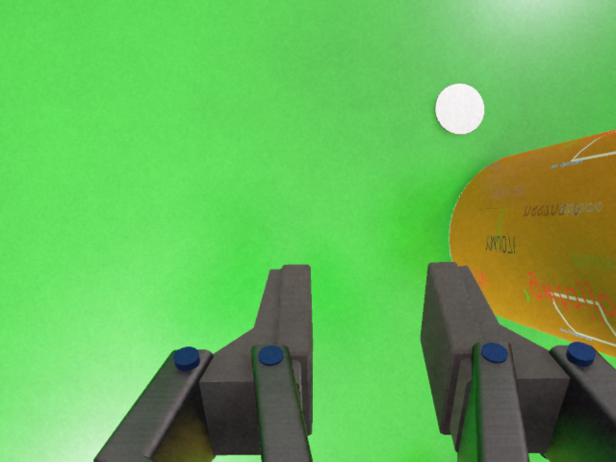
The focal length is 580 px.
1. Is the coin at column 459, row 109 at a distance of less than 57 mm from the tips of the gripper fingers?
no
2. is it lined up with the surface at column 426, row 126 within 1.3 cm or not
no
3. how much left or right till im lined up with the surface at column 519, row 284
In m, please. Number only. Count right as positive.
0.049
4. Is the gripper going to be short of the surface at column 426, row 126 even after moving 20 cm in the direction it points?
no
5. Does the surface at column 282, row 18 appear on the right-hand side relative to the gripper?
no
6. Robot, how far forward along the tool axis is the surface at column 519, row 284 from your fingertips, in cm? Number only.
3.3
